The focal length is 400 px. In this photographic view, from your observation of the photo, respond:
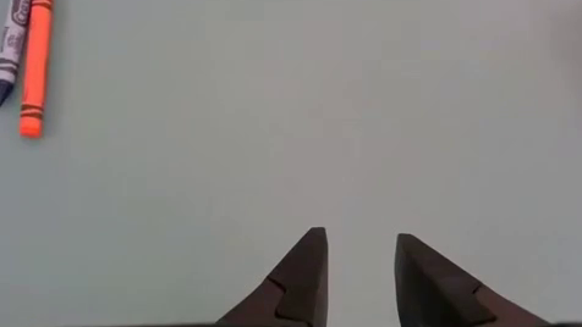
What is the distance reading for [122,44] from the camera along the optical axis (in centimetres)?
22.9

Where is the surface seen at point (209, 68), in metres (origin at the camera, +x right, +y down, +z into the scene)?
(-0.046, -0.054, 0.236)

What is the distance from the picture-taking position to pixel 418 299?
0.262 feet

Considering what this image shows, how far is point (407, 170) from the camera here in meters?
0.243

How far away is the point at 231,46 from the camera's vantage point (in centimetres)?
24.3

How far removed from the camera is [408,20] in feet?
0.915

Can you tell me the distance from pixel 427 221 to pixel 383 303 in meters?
0.056

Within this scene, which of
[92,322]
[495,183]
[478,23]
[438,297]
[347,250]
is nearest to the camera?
[438,297]

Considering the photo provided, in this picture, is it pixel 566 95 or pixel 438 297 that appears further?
pixel 566 95

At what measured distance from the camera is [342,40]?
0.859 ft

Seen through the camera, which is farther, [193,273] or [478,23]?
[478,23]

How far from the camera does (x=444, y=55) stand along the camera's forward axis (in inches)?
10.93

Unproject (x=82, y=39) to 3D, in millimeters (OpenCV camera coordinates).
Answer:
(-110, -66, 225)

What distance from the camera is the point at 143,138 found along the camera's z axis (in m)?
0.217

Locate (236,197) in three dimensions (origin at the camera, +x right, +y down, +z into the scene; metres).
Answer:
(-0.029, 0.019, 0.218)

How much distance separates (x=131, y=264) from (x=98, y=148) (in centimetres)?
6.2

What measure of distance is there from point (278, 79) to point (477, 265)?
6.71 inches

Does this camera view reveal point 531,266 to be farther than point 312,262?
Yes

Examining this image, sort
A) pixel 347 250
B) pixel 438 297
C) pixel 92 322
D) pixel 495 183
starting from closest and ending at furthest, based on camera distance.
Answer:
pixel 438 297 < pixel 92 322 < pixel 347 250 < pixel 495 183

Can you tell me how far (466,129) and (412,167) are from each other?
54 mm

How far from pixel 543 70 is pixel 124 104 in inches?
11.77

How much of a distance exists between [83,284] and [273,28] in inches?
6.94

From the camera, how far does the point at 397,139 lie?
0.819 ft
